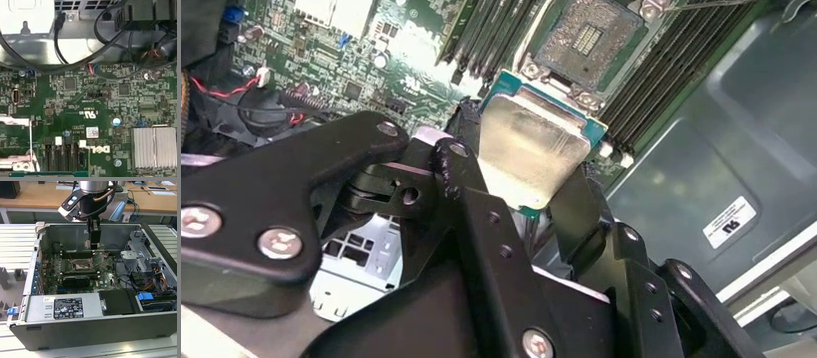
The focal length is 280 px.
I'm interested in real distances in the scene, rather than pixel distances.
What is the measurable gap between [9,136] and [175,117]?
0.592 ft

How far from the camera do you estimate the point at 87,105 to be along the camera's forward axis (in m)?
0.311

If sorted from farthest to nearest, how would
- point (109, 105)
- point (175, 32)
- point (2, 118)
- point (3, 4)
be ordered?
point (109, 105), point (2, 118), point (175, 32), point (3, 4)

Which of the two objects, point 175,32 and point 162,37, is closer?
point 175,32

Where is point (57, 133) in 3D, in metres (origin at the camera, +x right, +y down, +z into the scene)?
(-0.033, 0.048, 0.301)

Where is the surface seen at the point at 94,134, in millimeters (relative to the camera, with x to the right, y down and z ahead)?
(5, 49, 308)

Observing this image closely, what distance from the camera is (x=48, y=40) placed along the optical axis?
0.325m

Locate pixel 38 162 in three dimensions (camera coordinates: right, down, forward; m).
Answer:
(-0.052, 0.078, 0.294)

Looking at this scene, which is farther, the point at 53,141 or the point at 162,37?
the point at 162,37

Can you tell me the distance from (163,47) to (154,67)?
0.079ft

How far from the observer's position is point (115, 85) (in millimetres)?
319

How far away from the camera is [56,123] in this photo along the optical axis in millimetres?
303

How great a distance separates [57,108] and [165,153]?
121mm

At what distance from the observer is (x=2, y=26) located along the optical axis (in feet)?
0.731

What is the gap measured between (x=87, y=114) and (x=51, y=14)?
0.397ft

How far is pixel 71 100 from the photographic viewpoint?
309 mm

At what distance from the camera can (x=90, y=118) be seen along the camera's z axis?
0.310 m

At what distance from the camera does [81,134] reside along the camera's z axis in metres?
0.306

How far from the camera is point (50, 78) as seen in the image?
30.7 cm

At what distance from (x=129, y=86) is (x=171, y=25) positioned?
8.2cm

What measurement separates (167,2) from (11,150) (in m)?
0.204

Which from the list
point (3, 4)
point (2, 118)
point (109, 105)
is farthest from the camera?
point (109, 105)

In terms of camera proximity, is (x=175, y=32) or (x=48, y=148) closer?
(x=175, y=32)
